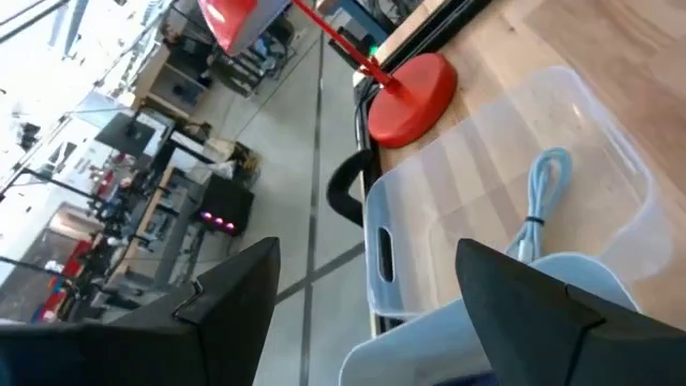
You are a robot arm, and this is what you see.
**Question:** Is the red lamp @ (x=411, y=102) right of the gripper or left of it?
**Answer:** right

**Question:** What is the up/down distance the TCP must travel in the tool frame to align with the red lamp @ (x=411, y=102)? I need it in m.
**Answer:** up 0.015 m

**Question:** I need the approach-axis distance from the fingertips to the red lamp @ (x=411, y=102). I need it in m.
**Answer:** 0.396 m

